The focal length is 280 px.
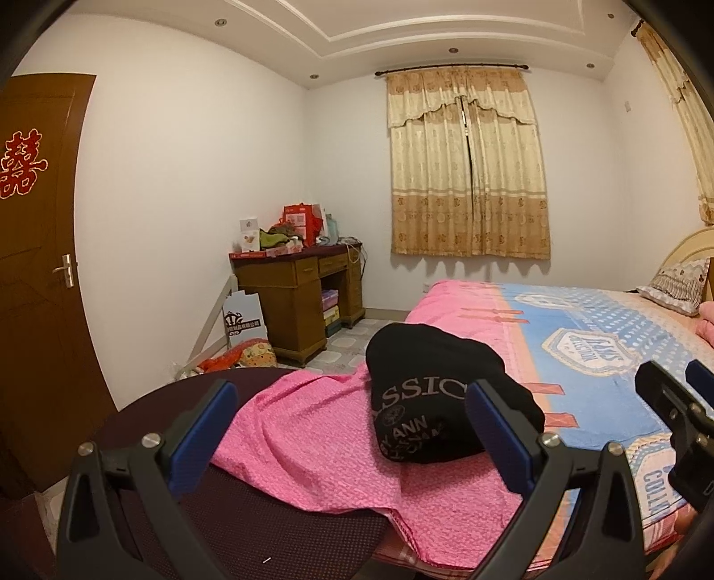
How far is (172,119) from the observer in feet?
3.716

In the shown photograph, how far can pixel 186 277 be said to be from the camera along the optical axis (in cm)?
145.2

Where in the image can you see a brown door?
(36, 268)

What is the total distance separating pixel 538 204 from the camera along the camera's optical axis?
1643 mm

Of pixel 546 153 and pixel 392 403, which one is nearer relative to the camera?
pixel 392 403

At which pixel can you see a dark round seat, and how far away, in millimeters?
(223, 513), 212 millimeters

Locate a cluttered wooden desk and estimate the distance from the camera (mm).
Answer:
[304, 286], 1715 mm

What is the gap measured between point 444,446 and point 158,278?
1589 mm

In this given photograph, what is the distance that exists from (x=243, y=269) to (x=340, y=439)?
5.373ft

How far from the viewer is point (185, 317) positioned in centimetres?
145.8

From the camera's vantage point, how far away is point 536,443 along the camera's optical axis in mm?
62

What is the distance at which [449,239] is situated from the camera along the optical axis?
2.056 meters

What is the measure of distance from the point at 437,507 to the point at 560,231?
2.248m

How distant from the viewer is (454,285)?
1.337 m

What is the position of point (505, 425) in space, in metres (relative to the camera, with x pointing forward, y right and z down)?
(0.076, 0.054, 0.042)

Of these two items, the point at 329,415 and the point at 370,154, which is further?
the point at 370,154

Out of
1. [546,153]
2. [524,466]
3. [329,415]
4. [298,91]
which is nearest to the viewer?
[524,466]

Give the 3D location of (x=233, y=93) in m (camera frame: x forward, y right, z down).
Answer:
(1.496, -0.894, -1.621)

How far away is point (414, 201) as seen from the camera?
211.7 cm

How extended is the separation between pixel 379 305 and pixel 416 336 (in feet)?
6.810
